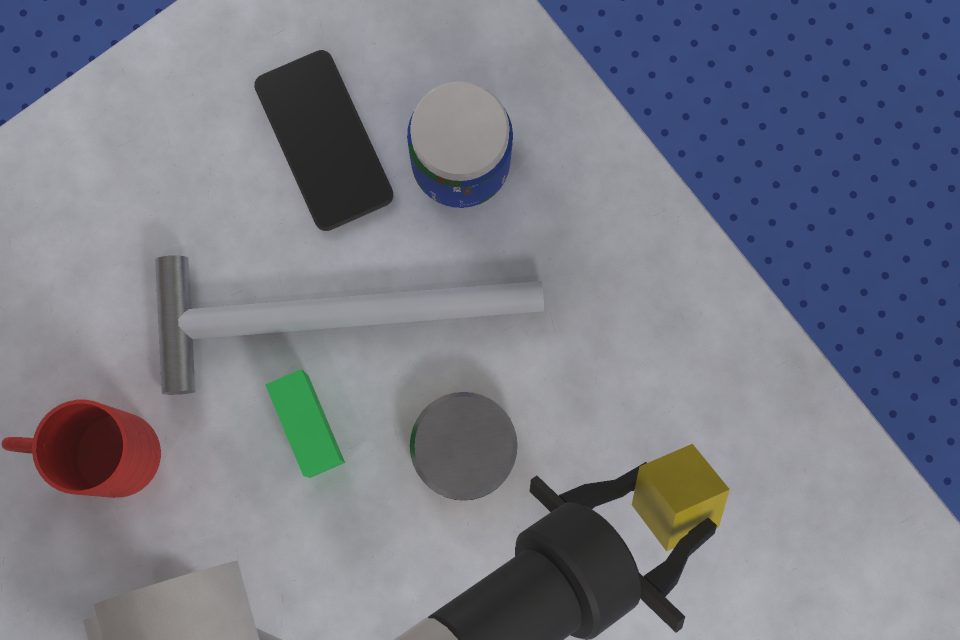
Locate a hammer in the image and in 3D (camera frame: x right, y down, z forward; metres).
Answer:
(309, 314), at (-0.137, -0.004, 1.119)

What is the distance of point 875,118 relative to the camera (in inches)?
79.29

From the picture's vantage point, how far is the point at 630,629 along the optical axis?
1.110m

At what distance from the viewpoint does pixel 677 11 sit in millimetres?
2036

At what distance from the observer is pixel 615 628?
1.110 m

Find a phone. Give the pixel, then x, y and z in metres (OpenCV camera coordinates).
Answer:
[323,140], at (-0.130, -0.149, 1.158)

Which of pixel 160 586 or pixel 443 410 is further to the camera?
pixel 443 410

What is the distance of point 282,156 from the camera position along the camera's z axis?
116.5 cm

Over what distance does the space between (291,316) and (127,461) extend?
179 millimetres

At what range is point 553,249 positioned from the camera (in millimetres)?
1155

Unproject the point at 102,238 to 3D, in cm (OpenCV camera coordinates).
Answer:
(-31.2, -6.7, 115.3)

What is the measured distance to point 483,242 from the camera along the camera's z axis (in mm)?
1155

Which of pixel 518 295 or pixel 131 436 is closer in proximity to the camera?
pixel 131 436

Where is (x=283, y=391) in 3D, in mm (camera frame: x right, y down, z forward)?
(-153, 56, 1088)

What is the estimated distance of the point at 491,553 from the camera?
111.8 cm

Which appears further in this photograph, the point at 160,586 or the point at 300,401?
the point at 300,401

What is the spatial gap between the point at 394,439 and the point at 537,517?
0.131m

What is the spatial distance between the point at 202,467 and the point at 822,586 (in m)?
0.507

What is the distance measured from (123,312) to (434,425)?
0.276m
